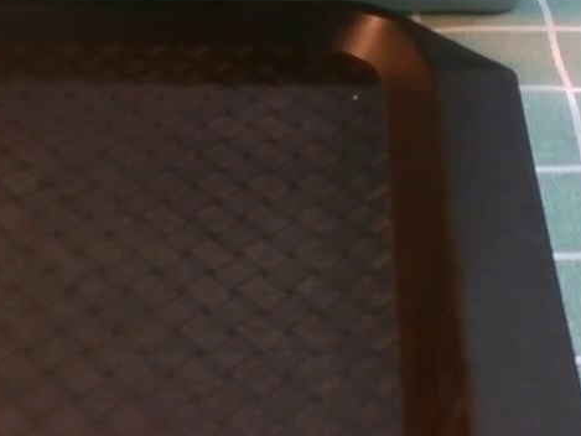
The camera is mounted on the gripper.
**Question:** What depth would a depth sensor at the camera report for the spot at (x=92, y=9), in cm? Format: JSON
**Answer:** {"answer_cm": 39.2}

**Question:** Report the depth value at the spot at (x=133, y=67). (Unit: cm) Format: JSON
**Answer:** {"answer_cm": 38.3}

**Question:** How far from the camera would you say the spot at (x=385, y=112) is, in cm? Format: JSON
**Answer:** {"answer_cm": 36.0}

**Question:** Camera-to-spot at (x=556, y=187) range, in cm? Format: JSON
**Answer:** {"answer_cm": 33.7}

**Question:** I'd like the distance from the camera to the spot at (x=88, y=202). (Unit: cm) Format: JSON
**Answer:** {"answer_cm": 33.2}

